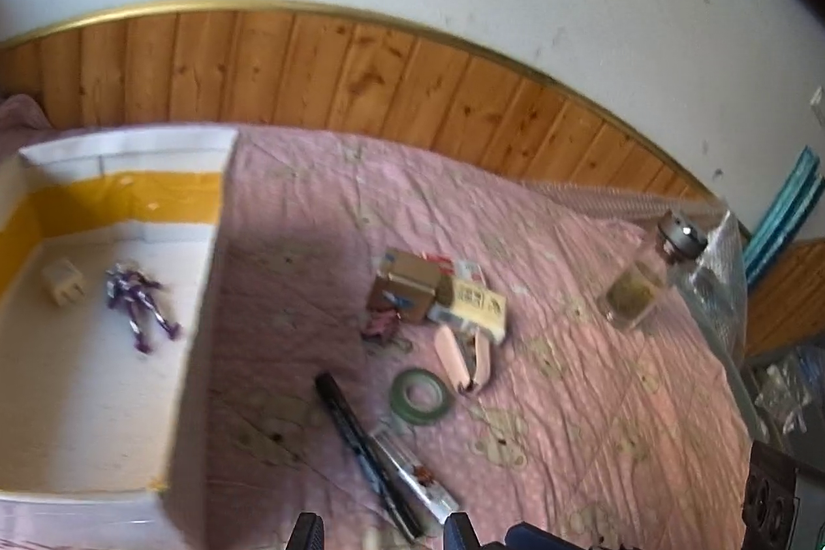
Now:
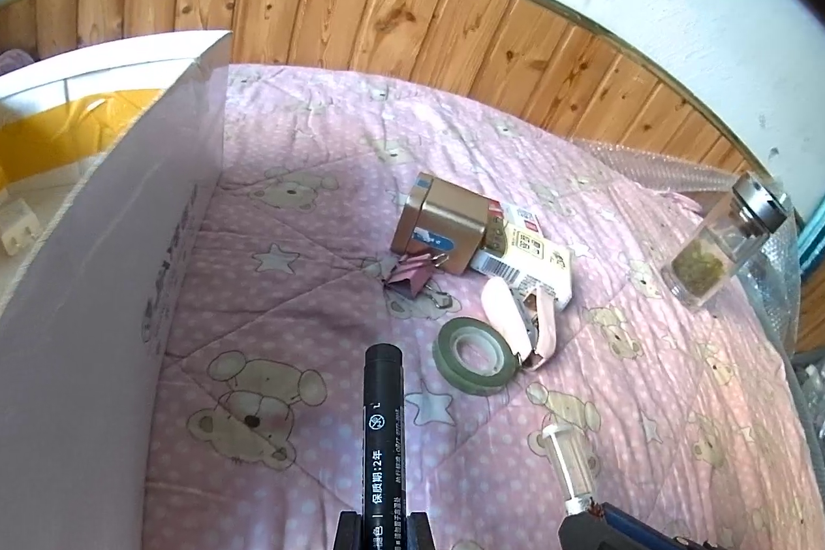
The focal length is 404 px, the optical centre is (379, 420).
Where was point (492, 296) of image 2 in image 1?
[441, 341]
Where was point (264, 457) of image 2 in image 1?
[286, 461]
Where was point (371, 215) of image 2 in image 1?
[351, 279]
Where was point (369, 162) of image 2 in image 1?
[347, 230]
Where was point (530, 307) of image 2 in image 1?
[472, 346]
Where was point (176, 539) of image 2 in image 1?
[230, 516]
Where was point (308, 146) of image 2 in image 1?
[297, 215]
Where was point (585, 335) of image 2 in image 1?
[518, 363]
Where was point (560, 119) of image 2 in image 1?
[513, 164]
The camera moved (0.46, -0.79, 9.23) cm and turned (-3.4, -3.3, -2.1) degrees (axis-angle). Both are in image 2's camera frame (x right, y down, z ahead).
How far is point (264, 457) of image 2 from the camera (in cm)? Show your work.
Match in image 1: (286, 461)
Lens distortion: small
With the camera's turn undone = (286, 461) rotated by (3.4, 3.3, 2.1) degrees = (310, 434)
Parallax in x = 310 - 264 = 46 px
Pixels from centre = 310 - 379 = -69 px
Depth = (focal length · move right - pixels from centre · move ahead) / parallax = (404 · 0.46 - (-69) · 9.23) / 46 = (185.84 - (-636.87)) / 46 = 822.71 / 46 = 17.9 cm
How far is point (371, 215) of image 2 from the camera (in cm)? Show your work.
Match in image 1: (351, 279)
Lens distortion: too large to triangulate
Depth by eye ≈ 26.6 cm
